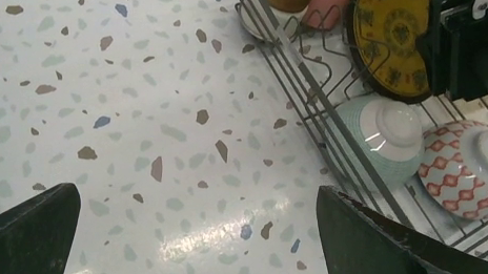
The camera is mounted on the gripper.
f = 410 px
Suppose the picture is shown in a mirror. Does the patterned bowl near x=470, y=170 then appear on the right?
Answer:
no
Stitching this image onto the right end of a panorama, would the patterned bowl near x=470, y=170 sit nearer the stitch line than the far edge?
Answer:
no
